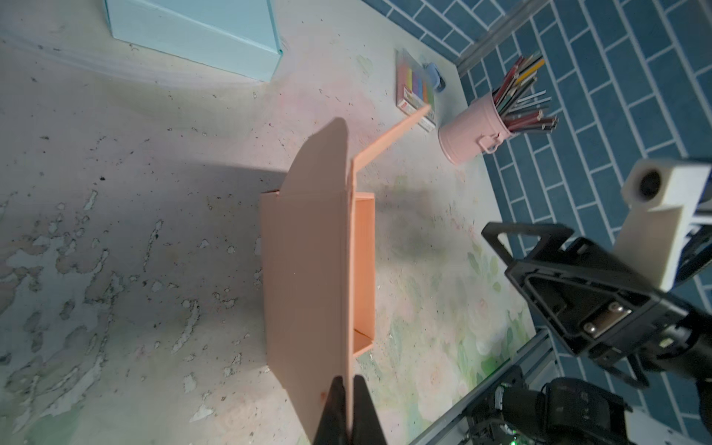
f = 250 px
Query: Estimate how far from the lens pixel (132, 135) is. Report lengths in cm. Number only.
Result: 22.2
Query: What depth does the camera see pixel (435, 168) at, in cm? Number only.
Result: 51.5
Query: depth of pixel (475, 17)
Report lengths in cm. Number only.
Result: 64.4
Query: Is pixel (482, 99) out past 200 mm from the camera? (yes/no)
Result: Yes
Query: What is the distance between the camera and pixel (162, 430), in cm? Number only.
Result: 18.8
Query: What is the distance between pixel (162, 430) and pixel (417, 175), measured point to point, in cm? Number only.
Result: 46.5
